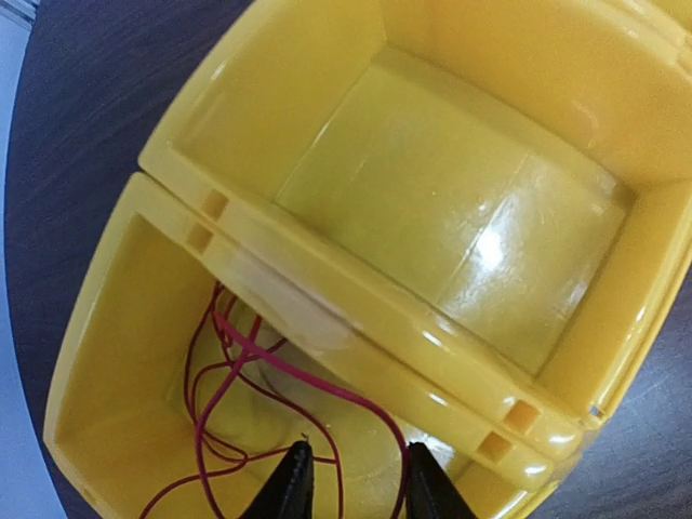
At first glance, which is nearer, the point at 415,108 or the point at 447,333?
the point at 447,333

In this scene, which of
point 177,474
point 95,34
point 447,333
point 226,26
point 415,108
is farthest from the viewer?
point 95,34

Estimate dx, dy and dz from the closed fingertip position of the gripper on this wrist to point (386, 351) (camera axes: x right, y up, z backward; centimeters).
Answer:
(0.6, 3.5, 1.4)

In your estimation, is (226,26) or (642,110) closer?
(642,110)

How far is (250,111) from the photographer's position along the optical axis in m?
0.111

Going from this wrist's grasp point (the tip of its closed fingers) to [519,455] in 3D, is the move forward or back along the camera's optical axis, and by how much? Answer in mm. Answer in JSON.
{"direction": "back", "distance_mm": 22}

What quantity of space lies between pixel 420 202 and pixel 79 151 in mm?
236

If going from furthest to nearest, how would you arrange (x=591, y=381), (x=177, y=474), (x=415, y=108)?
(x=415, y=108) > (x=177, y=474) > (x=591, y=381)

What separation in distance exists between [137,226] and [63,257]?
0.562ft

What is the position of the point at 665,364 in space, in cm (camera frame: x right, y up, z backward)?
(15.3, -4.7, -13.0)

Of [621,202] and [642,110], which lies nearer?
[642,110]

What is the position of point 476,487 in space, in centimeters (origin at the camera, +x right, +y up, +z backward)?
(5.0, -9.0, -12.7)

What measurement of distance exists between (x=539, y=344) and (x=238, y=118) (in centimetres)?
14.6

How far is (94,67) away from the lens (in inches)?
8.00

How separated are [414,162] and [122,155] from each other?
0.583 ft

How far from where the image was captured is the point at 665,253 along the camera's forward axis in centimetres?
9.6

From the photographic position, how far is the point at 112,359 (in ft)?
0.375

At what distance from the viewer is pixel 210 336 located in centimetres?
16.7

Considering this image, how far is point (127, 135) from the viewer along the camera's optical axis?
19.0 cm

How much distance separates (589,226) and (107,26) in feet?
1.196

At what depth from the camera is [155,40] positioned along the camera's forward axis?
0.627ft

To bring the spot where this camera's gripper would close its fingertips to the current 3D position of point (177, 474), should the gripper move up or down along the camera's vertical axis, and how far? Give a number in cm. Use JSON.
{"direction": "down", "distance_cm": 3.5}

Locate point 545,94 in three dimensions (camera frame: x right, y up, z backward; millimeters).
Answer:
(76, 71, -121)

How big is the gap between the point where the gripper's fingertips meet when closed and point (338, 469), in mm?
73

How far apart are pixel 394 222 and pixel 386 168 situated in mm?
25

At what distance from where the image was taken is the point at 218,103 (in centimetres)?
9.7

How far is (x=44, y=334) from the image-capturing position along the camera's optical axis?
0.200 meters
